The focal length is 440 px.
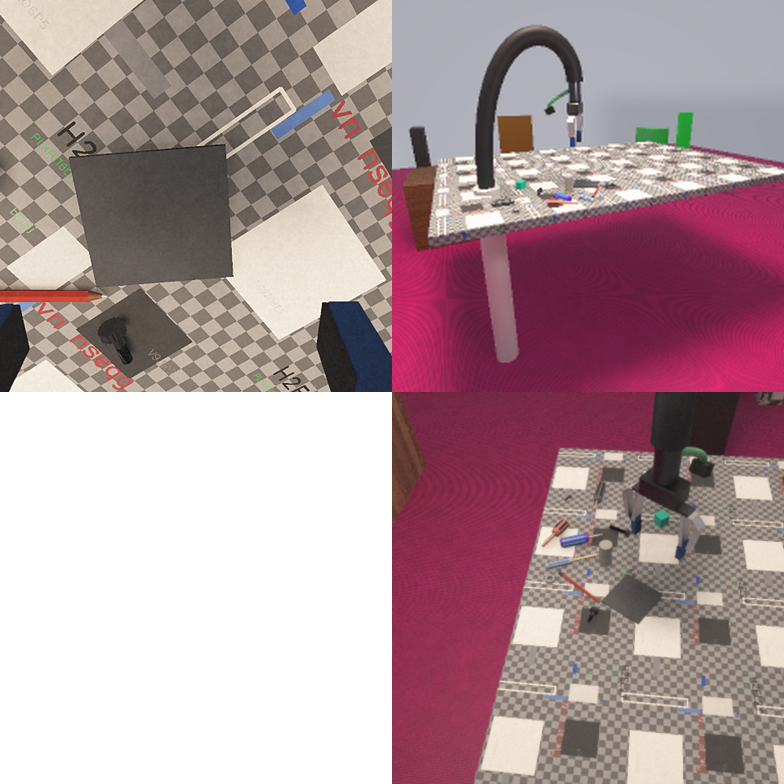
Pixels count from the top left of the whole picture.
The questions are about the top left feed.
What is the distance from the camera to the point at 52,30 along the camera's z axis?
0.772 ft

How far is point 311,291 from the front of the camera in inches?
12.09

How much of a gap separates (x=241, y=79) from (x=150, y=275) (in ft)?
0.463

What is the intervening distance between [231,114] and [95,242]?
120mm

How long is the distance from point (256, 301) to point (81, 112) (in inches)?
6.82

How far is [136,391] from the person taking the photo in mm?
344

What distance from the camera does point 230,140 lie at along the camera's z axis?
26.1cm

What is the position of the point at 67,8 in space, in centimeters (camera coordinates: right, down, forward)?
(-6.7, -9.8, 23.1)

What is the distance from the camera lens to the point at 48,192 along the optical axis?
0.899 ft

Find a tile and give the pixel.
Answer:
(155,214)

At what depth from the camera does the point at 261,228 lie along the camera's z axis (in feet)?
0.939

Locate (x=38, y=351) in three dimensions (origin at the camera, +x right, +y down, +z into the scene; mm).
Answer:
(-116, 115, 327)

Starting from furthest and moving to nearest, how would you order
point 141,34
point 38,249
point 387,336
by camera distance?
point 387,336 → point 38,249 → point 141,34

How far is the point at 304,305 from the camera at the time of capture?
0.312 m

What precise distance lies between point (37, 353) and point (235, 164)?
0.205 meters

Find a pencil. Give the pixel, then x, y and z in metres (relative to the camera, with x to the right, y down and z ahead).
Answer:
[20, 296], at (-0.118, 0.067, 0.297)

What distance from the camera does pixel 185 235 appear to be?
0.933 ft

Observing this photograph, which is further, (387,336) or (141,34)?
(387,336)

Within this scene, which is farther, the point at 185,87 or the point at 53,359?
the point at 53,359

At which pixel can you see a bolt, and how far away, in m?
(114,336), 0.299 m
